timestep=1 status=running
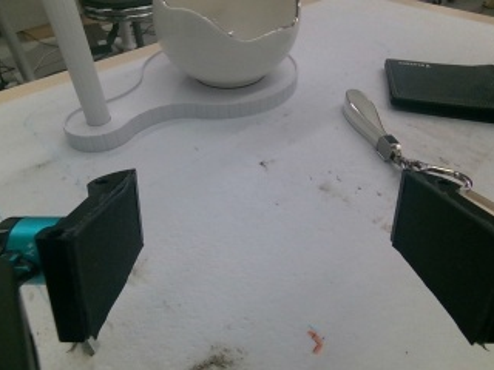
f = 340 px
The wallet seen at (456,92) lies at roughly 13 inches from the camera.
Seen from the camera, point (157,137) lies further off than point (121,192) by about 8 inches.
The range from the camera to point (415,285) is 7 inches.
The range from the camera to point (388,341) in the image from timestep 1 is 7 inches.
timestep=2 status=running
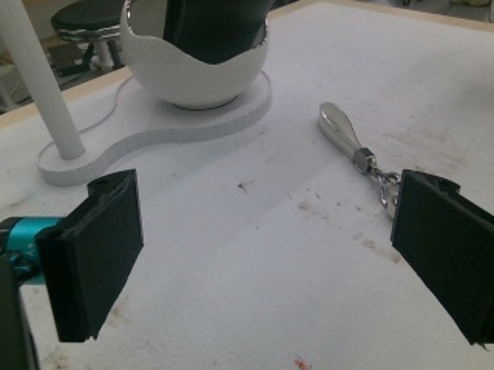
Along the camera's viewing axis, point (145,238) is 9 inches out.
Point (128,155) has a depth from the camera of 12 inches.
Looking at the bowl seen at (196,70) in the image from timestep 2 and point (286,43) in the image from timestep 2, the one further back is point (286,43) in the image from timestep 2.
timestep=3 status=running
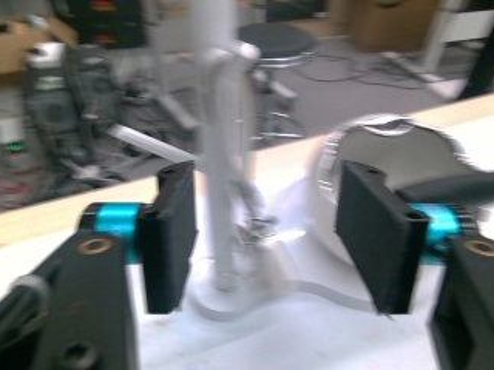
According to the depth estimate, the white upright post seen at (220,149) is 7 inches from the camera.
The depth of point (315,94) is 78 inches.
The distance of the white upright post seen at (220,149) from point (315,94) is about 76 inches.
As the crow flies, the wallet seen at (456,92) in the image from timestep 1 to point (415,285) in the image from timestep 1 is 9 inches.
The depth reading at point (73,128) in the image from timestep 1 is 11 inches.
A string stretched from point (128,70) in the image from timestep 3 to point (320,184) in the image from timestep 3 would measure 85 inches.
